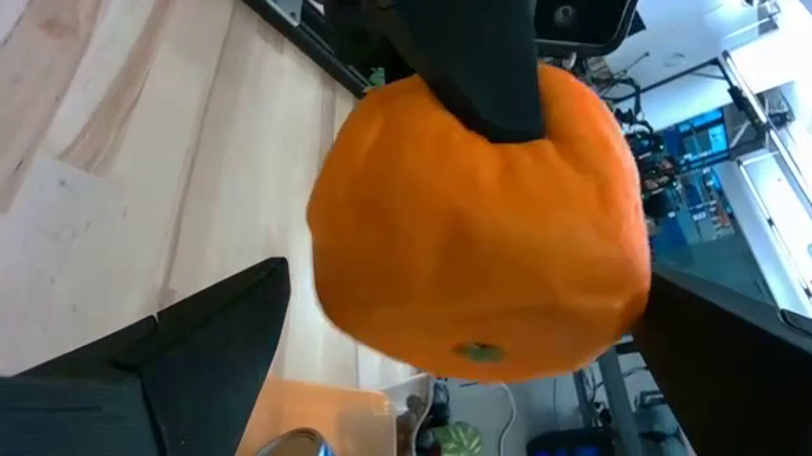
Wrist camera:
For the tool to point directly at the orange at pixel 478,221, does it move up or down in the camera picture?
up
